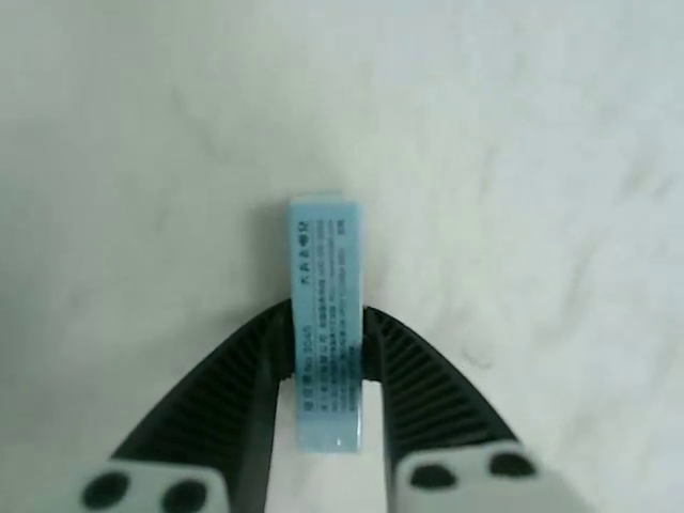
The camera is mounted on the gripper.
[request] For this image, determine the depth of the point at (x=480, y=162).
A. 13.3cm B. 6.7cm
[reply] A
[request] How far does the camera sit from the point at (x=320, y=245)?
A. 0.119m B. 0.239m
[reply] A
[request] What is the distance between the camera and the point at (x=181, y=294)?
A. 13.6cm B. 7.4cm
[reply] A
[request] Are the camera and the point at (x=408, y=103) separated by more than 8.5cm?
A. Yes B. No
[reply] A
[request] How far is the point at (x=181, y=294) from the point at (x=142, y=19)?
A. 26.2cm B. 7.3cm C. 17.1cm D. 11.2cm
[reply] B
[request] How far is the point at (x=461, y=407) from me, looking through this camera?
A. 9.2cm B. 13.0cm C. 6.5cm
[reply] A
